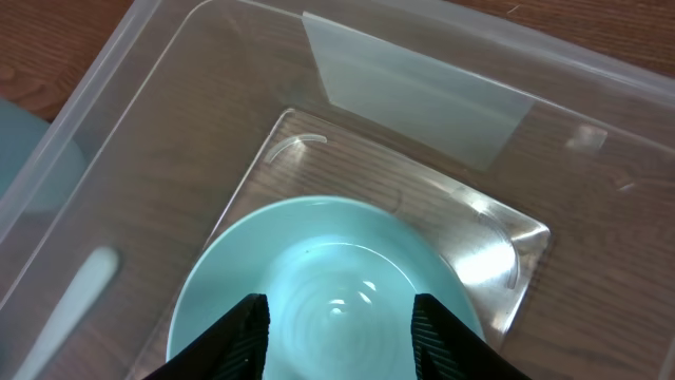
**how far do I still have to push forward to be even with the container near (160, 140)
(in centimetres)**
8.6

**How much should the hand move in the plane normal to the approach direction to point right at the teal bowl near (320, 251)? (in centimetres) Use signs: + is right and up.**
[-0.7, -2.3]

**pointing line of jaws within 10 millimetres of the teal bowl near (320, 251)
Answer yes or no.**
No

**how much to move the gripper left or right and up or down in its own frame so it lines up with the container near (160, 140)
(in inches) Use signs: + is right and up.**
[-3.3, 0.9]

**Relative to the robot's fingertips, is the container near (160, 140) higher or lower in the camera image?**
Higher

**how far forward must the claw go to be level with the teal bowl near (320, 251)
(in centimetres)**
6.2

